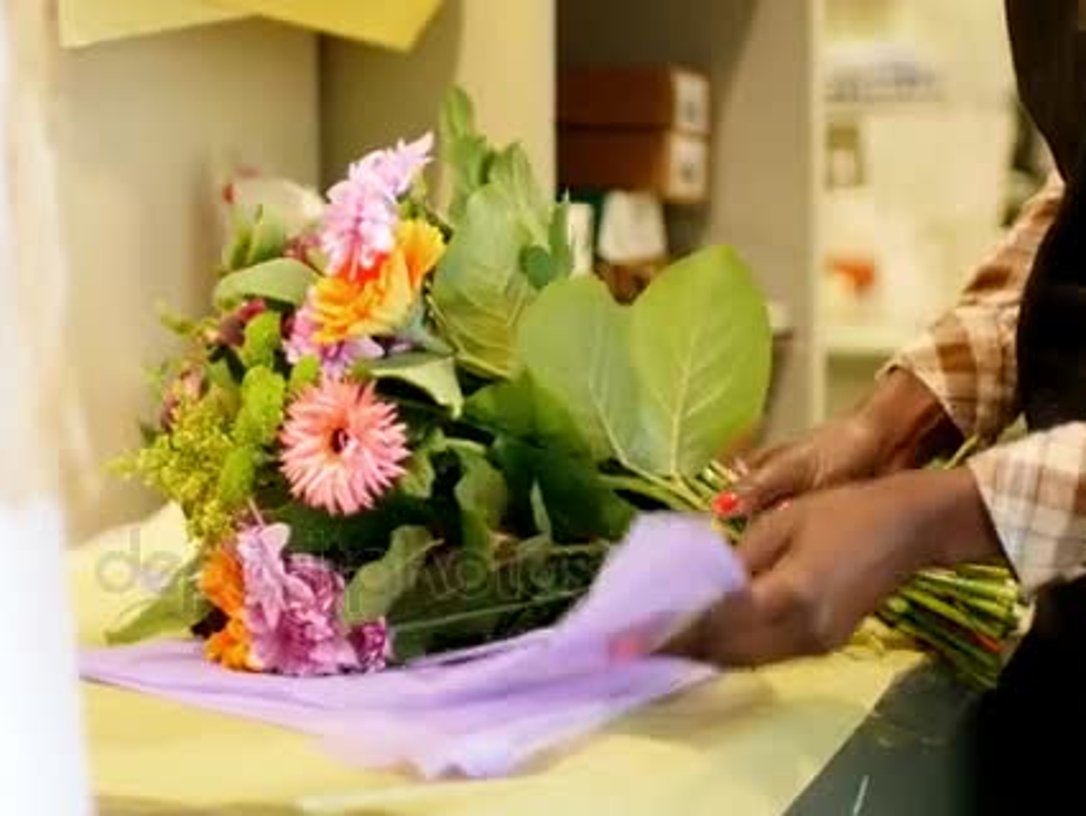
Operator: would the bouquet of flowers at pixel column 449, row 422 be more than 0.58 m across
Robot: nope
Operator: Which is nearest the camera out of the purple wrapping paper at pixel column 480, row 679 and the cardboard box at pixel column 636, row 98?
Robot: purple wrapping paper
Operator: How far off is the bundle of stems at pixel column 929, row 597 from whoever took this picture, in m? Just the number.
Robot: 1.88
